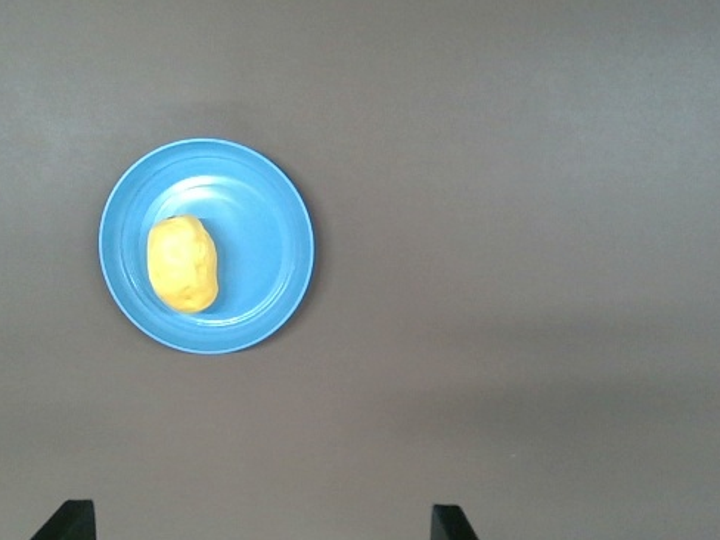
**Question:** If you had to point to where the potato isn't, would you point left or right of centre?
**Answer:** right

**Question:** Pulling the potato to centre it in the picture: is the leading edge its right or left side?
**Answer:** right

